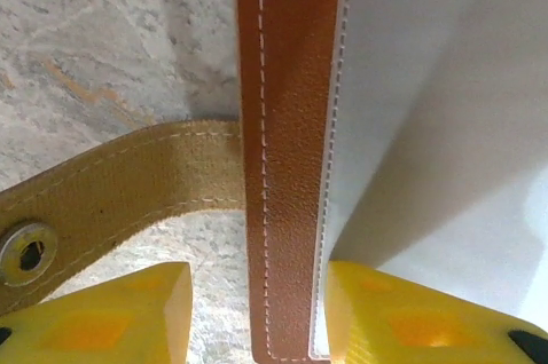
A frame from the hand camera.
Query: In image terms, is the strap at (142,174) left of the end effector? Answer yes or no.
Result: Yes.
